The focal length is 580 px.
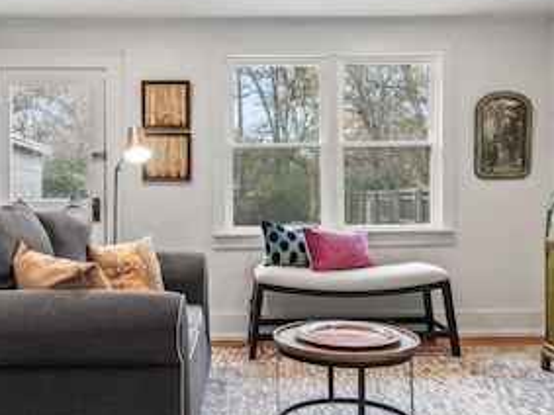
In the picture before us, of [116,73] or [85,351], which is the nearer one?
[85,351]

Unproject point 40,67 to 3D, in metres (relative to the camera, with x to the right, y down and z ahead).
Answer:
(-1.75, -1.03, 4.15)

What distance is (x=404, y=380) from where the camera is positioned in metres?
3.31

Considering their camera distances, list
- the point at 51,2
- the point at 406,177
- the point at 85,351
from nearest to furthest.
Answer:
the point at 85,351 → the point at 51,2 → the point at 406,177

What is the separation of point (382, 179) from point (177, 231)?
5.28ft

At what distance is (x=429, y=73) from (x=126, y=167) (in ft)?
7.88

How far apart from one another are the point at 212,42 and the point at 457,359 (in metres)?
2.77

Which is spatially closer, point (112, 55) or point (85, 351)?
point (85, 351)

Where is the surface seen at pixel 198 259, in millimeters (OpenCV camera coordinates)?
(-428, 277, 3087)

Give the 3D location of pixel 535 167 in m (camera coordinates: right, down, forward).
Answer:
(1.90, -0.30, 4.40)

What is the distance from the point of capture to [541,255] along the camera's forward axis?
440 centimetres

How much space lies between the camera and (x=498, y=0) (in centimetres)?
400

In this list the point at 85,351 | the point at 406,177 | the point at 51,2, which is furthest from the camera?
the point at 406,177

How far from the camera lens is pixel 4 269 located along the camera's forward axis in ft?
6.68

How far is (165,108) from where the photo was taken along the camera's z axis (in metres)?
4.23

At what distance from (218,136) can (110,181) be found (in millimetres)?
862

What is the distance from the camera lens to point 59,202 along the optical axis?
4.17 metres

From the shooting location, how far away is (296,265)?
4068 mm

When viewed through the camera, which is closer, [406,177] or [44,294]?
[44,294]

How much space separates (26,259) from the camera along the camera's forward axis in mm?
2065

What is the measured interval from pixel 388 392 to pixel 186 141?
7.35ft

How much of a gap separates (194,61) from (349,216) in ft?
5.39

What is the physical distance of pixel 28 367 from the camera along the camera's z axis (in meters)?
1.79
